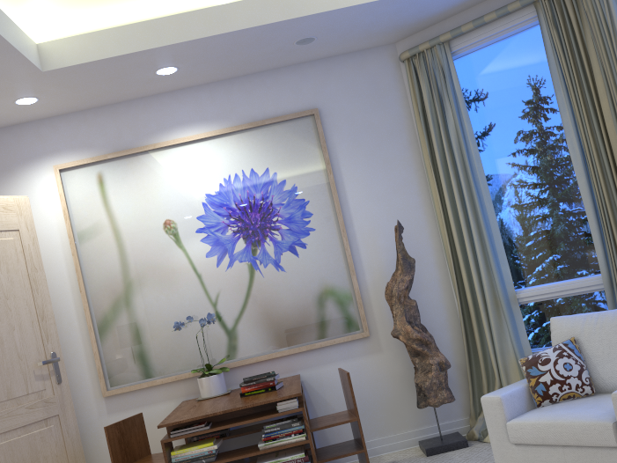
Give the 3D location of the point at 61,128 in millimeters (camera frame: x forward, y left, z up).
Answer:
(4904, 1540, 642)

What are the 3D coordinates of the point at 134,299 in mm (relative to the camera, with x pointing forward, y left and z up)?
(4816, 1077, -423)

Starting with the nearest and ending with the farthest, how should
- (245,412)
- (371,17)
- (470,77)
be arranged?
(245,412) < (371,17) < (470,77)

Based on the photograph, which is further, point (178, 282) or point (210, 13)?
point (178, 282)

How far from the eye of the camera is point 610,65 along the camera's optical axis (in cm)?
396

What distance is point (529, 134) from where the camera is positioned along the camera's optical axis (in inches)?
178

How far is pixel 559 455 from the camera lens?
3192 mm

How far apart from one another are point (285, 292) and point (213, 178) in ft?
2.77

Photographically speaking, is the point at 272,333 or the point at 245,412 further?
the point at 272,333

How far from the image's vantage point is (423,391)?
4508 millimetres

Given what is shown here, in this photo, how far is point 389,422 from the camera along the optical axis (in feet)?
15.7

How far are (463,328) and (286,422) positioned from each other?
1390 mm

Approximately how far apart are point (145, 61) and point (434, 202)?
6.27 feet

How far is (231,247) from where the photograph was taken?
4.85 meters

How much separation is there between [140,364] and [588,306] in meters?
2.67

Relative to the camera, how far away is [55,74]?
4.16 metres

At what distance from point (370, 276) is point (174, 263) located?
4.02ft

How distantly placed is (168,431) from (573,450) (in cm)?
206

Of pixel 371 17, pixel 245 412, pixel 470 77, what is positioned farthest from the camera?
pixel 470 77

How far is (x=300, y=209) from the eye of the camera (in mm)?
4881

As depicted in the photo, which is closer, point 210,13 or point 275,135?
point 210,13

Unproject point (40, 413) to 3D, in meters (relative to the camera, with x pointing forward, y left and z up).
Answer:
(4.41, 1.52, -1.03)

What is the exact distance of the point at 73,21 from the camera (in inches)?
164
